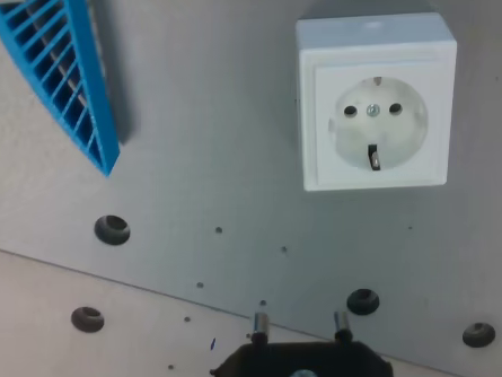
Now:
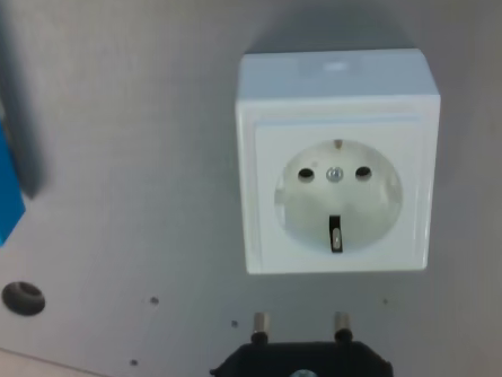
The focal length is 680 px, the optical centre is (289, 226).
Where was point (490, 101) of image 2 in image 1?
[493, 54]
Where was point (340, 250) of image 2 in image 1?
[378, 168]
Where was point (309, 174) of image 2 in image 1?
[353, 111]
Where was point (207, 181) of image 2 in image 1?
[265, 126]
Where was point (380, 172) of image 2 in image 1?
[409, 106]
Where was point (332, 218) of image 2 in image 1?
[370, 146]
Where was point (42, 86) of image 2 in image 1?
[136, 49]
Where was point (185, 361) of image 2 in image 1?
[243, 283]
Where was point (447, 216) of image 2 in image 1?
[460, 152]
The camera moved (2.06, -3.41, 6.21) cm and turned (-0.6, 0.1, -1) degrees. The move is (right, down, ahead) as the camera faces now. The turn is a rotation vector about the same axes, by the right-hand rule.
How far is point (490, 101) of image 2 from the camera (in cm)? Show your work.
Same point in image 1: (493, 54)
Lens distortion: small
Without the rotation = (493, 54) rotated by (0.6, -0.1, 1) degrees = (495, 50)
Parallax in y = 50 - 101 = -51 px
Pixels from centre = 50 - 226 = -176 px
Depth = (focal length * move down - pixels from centre * move ahead) / parallax = (680 * (-3.41) - (-176) * 6.21) / (-51) = (-2318.8 - (-1092.96)) / (-51) = -1225.84 / (-51) = 24.0 cm
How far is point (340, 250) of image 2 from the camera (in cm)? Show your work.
Same point in image 1: (378, 168)
Lens distortion: small
Without the rotation = (378, 168) rotated by (0.6, -0.1, 1) degrees = (378, 162)
Parallax in y = 162 - 250 = -88 px
Pixels from centre = 162 - 226 = -64 px
Depth = (focal length * move down - pixels from centre * move ahead) / parallax = (680 * (-3.41) - (-64) * 6.21) / (-88) = (-2318.8 - (-397.44)) / (-88) = -1921.36 / (-88) = 21.8 cm
